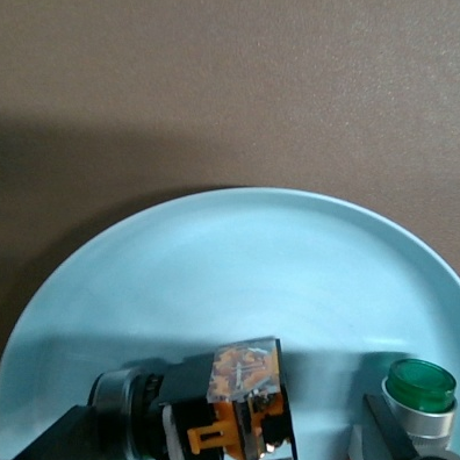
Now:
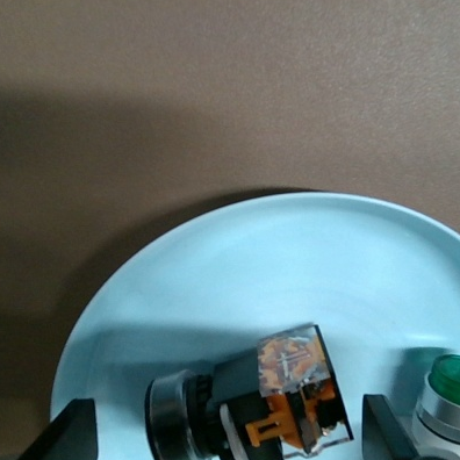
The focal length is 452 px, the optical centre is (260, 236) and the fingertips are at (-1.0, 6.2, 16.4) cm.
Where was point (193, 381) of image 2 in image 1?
[143, 379]
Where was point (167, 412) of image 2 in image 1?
[110, 408]
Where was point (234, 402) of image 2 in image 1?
[179, 404]
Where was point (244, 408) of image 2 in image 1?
[188, 412]
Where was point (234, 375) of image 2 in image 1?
[185, 378]
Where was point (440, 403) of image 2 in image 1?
[397, 408]
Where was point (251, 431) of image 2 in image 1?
[193, 437]
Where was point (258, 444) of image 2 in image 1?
[198, 452]
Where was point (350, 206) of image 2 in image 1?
[314, 206]
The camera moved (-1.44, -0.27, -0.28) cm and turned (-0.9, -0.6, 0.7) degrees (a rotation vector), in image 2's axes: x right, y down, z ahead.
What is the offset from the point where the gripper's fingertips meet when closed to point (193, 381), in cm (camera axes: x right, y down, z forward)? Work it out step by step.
In image 1: (143, 379)
Lens distortion: small
Without the rotation = (143, 379) rotated by (0.9, 0.6, -0.7) degrees = (150, 372)
Shift in x = 150 - 193 = -43 px
Pixels from centre = 150 - 260 = -110 px
Depth = (focal length * move right - pixels from centre * move ahead) / shift = (452 * (-1.44) - (-110) * (-0.28)) / (-43) = (-650.88 - 30.8) / (-43) = -681.68 / (-43) = 15.9 cm
Right of the camera = (x - centre x) * depth / focal length = (193 - 260) * 15.9 / 452 = -2.4 cm
Down from the camera = (y - centre y) * depth / focal length = (381 - 236) * 15.9 / 452 = 5.1 cm
Offset = (right, down, depth) - fingertips = (-2.4, 5.1, 15.9) - (-1.0, 6.2, 16.4) = (-1.4, -1.1, -0.5) cm
Would the fingertips close on that exact spot? maybe
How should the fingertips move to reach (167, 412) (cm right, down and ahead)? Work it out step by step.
In image 1: (110, 408)
Lens distortion: small
Without the rotation = (110, 408) rotated by (0.9, 0.6, -0.7) degrees = (118, 401)
Shift in x = 118 - 167 = -49 px
Pixels from centre = 118 - 260 = -142 px
Depth = (focal length * move right - pixels from centre * move ahead) / shift = (452 * (-1.44) - (-142) * (-0.28)) / (-49) = (-650.88 - 39.76) / (-49) = -690.64 / (-49) = 14.1 cm
Right of the camera = (x - centre x) * depth / focal length = (167 - 260) * 14.1 / 452 = -2.9 cm
Down from the camera = (y - centre y) * depth / focal length = (412 - 236) * 14.1 / 452 = 5.5 cm
Offset = (right, down, depth) - fingertips = (-2.9, 5.5, 14.1) - (-1.0, 6.2, 16.4) = (-1.9, -0.7, -2.3) cm
Would the fingertips close on that exact spot? yes
